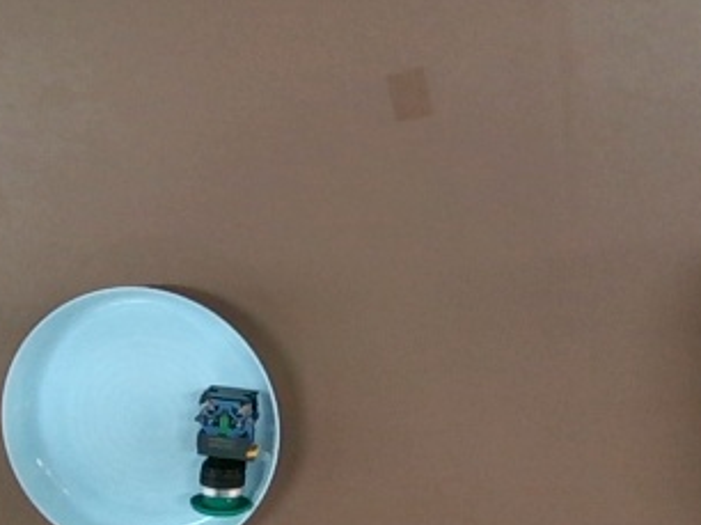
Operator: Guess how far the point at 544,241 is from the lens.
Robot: Its depth is about 550 millimetres.
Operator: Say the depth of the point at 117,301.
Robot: Looks like 580 millimetres.
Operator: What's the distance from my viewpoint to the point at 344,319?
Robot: Depth: 570 millimetres.
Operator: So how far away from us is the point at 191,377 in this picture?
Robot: Roughly 583 millimetres.
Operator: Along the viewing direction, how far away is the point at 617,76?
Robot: The depth is 533 millimetres.
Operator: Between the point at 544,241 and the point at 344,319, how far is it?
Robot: Just about 135 millimetres.
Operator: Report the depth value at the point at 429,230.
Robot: Somewhere near 557 millimetres.
